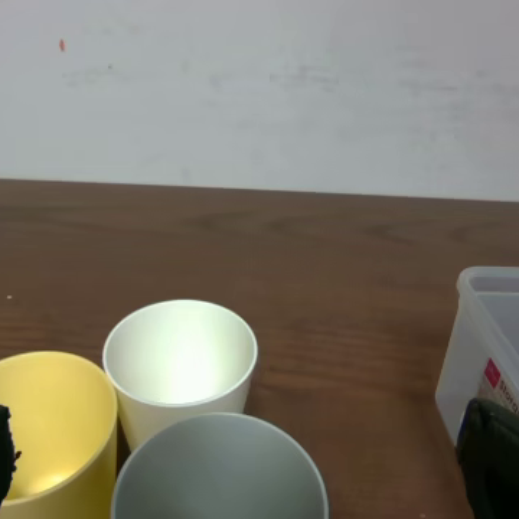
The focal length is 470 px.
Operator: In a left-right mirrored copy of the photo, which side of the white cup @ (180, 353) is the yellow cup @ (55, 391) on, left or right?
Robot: Right
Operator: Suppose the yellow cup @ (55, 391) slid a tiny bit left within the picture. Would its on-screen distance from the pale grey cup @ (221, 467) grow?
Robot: Yes
